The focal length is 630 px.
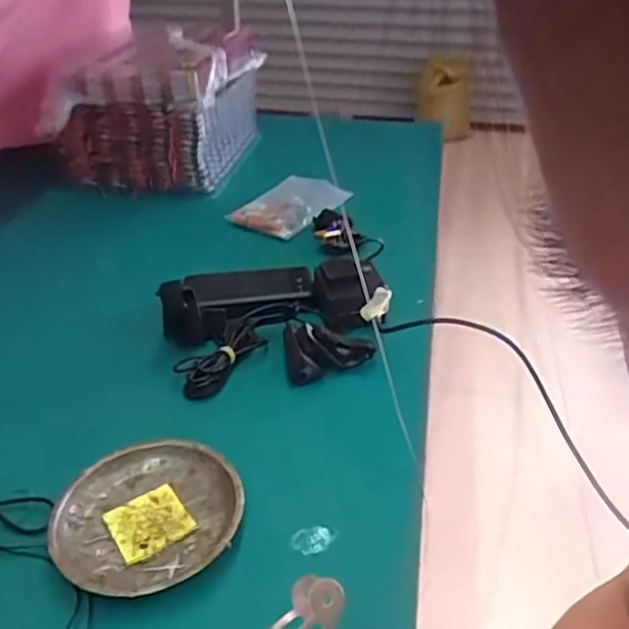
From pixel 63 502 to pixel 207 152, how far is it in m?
0.697

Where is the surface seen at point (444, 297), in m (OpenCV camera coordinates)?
(0.170, -0.022, 0.824)

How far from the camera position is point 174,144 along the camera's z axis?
1.022 m

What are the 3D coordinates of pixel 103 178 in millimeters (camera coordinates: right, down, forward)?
(-355, -228, 1064)

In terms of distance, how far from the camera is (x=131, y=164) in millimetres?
1013

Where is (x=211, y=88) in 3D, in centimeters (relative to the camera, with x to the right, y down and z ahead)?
(-17.3, -38.0, 106.5)

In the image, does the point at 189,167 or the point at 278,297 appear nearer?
the point at 278,297

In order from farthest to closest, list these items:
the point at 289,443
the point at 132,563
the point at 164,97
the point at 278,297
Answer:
the point at 164,97
the point at 278,297
the point at 289,443
the point at 132,563

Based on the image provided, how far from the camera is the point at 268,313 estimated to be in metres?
0.721

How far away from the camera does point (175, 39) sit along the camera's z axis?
122.3 cm

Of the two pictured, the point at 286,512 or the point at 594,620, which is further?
the point at 286,512

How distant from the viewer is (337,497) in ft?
1.707

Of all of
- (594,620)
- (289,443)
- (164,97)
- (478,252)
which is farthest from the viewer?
(164,97)

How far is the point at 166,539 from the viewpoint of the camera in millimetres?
489

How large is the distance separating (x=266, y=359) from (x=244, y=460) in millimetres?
173

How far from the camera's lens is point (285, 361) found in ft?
2.216

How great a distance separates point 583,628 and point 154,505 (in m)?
0.329

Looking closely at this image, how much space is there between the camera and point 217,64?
1.112 metres

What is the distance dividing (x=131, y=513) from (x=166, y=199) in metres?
0.639

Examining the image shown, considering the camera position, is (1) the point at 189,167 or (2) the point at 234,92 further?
(2) the point at 234,92

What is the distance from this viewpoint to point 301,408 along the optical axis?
607 millimetres

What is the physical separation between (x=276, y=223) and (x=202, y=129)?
235mm

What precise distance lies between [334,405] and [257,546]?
16.6cm
